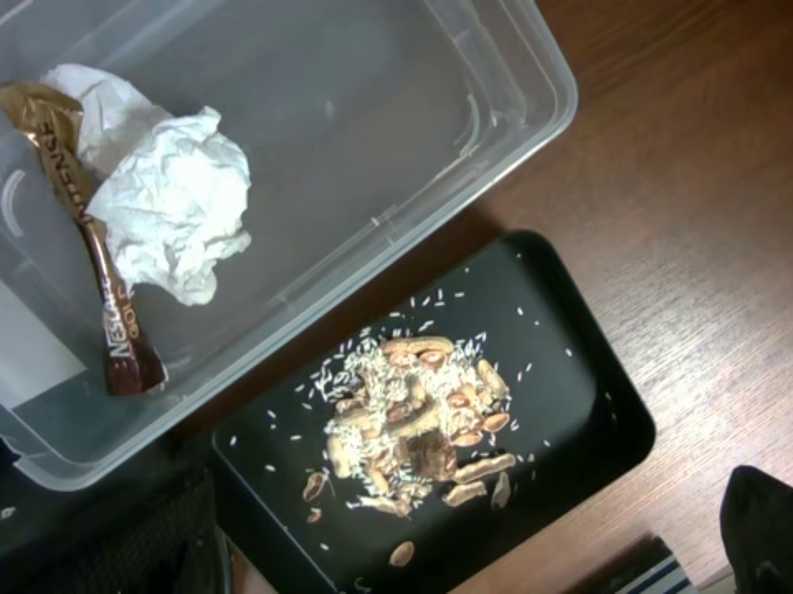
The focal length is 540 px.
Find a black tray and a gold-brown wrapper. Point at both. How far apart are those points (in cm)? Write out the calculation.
Black tray: pixel (577, 410), depth ≈ 39.7 cm
Gold-brown wrapper: pixel (45, 113), depth ≈ 26.9 cm
Offset in the image plane ≈ 34.5 cm
Depth offset = 39.7 - 26.9 = 12.8 cm
Total distance = √(offset in the image plane² + depth offset²) = √(34.5² + 12.8²) = 36.8 cm
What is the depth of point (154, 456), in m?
0.35
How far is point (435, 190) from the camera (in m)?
0.35
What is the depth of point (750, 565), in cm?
8.6
